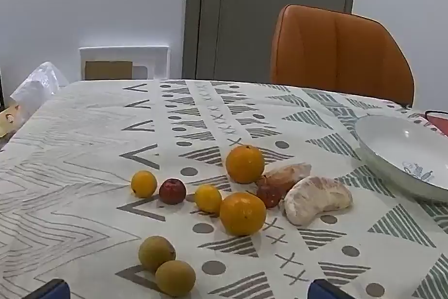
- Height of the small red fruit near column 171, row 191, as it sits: 1.5 centimeters
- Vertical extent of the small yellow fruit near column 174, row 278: 2.0 centimeters
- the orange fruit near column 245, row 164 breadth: 4.1 centimeters
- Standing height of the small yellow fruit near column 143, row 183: 1.8 centimeters
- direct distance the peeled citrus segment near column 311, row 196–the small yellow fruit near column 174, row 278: 17.0 centimeters
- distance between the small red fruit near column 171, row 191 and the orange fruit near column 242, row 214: 7.4 centimeters
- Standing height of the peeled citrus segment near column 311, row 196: 1.8 centimeters
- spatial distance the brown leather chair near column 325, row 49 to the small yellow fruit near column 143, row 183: 77.5 centimeters
